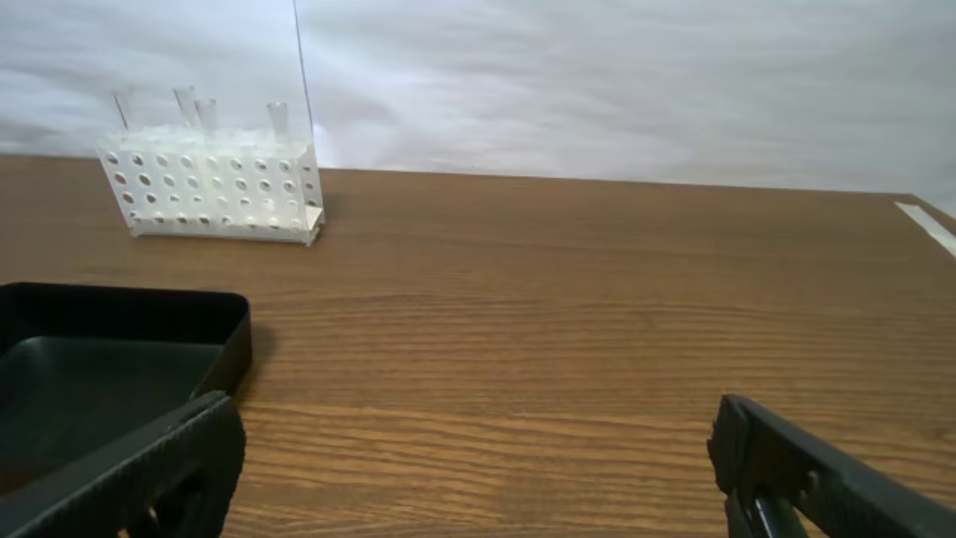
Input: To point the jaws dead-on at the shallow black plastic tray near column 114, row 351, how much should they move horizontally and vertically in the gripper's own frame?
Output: left by 25.8 cm, down by 13.6 cm
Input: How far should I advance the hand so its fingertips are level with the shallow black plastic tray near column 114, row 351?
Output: 19.6 cm
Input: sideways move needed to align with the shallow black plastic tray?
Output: left by 25.8 cm
